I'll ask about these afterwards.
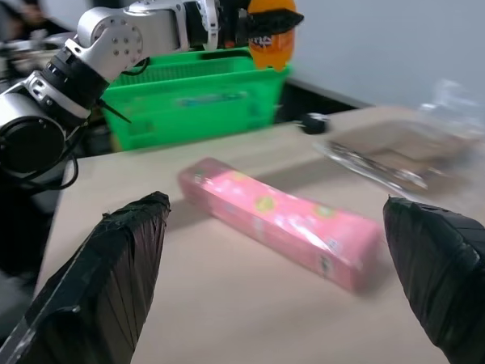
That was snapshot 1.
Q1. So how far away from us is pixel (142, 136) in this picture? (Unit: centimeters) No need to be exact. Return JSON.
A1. {"estimate_cm": 62}

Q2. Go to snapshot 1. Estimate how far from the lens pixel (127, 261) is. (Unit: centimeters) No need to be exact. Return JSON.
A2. {"estimate_cm": 7}

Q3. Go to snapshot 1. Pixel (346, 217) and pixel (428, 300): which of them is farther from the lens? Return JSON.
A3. {"estimate": "pixel (346, 217)"}

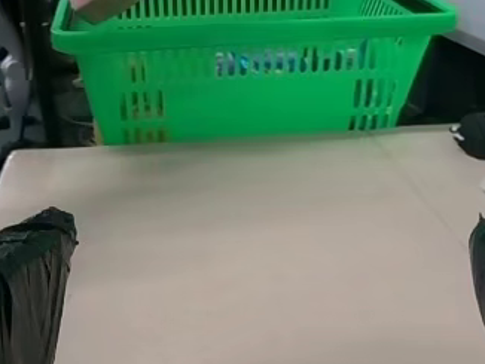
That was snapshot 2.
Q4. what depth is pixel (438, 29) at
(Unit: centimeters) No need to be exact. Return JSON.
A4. {"estimate_cm": 59}

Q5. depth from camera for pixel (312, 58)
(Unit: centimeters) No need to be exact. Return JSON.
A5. {"estimate_cm": 59}

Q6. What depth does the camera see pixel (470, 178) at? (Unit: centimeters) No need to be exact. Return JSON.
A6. {"estimate_cm": 54}

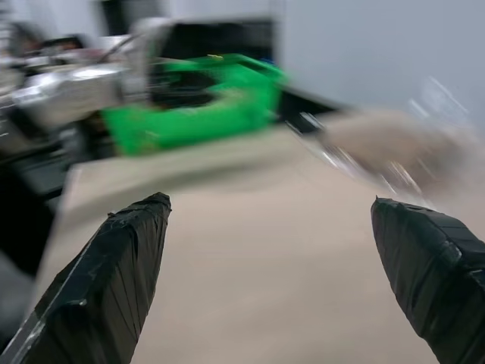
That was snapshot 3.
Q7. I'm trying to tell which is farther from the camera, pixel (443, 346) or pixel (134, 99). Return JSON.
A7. {"estimate": "pixel (134, 99)"}

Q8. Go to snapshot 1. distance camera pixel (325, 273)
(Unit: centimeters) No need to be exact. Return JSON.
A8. {"estimate_cm": 32}

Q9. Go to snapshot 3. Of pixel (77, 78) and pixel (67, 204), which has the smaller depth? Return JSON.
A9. {"estimate": "pixel (77, 78)"}

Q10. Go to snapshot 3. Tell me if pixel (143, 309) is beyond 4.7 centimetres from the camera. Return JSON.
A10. {"estimate": true}

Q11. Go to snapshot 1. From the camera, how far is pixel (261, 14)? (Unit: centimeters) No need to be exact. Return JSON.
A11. {"estimate_cm": 36}

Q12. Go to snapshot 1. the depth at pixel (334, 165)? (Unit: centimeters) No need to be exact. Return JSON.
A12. {"estimate_cm": 53}

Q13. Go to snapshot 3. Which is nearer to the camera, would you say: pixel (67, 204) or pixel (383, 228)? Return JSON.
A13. {"estimate": "pixel (383, 228)"}

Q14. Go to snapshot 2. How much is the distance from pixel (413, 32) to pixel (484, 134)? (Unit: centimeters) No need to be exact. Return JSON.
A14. {"estimate_cm": 12}

